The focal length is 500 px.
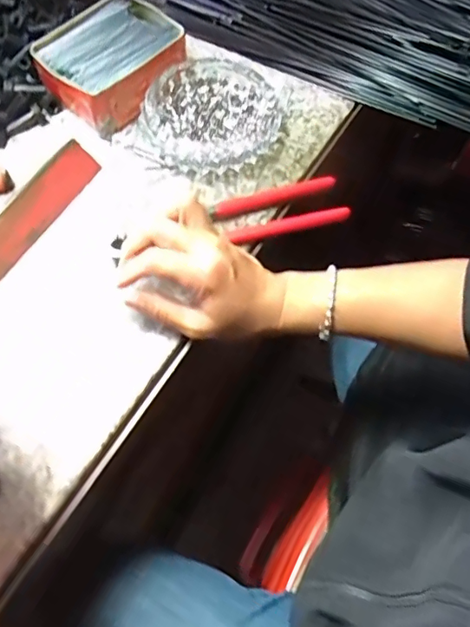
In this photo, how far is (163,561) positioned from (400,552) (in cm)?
22.1

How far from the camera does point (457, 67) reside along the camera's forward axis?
0.49 metres

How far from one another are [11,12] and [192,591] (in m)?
0.58

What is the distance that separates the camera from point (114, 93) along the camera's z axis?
1.460 ft

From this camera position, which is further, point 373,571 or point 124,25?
point 124,25

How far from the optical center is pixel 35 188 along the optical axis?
0.42m

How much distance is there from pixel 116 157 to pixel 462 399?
1.371ft

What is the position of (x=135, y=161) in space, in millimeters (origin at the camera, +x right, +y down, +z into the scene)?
(-94, -143, 467)

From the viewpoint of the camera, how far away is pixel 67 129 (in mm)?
486

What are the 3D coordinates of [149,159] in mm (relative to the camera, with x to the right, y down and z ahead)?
(-80, -144, 462)

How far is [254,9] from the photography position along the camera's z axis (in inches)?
21.75

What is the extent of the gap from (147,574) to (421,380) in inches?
12.94

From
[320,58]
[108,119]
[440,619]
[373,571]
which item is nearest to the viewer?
[440,619]

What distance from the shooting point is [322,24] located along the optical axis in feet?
1.74

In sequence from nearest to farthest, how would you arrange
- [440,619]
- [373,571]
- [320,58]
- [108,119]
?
[440,619], [373,571], [108,119], [320,58]

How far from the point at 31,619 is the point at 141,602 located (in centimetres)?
9.7

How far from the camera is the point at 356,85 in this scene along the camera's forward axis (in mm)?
496

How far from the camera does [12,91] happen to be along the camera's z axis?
462 millimetres

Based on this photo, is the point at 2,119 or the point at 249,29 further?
the point at 249,29

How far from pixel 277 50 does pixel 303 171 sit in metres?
0.17

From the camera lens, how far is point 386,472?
1.306 ft

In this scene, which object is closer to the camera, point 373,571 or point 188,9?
point 373,571

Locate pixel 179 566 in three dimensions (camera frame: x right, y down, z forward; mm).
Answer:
(-51, 234, 469)
